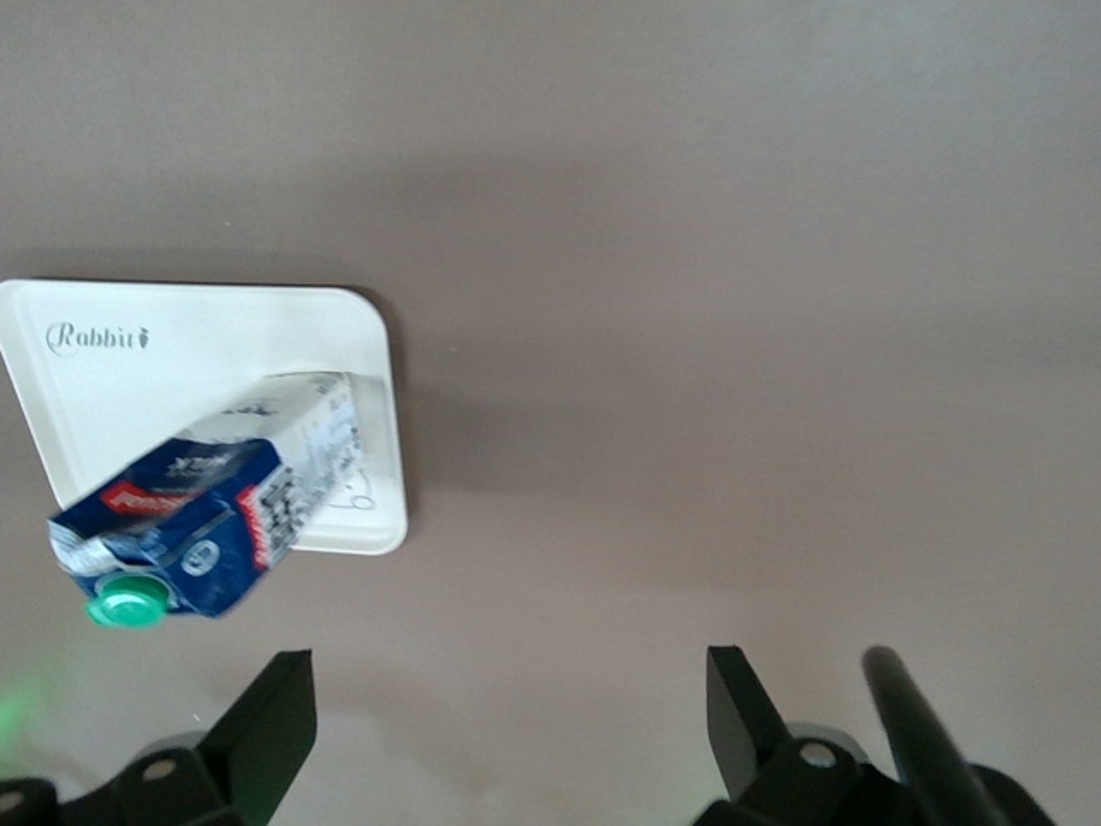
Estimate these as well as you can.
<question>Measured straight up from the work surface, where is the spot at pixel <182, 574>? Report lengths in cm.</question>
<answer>19.7 centimeters</answer>
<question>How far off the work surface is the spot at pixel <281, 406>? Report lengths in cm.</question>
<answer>6.7 centimeters</answer>
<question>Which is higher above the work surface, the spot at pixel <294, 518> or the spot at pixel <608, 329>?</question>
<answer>the spot at pixel <294, 518></answer>
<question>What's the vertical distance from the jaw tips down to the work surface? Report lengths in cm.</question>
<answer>31.1 centimeters</answer>
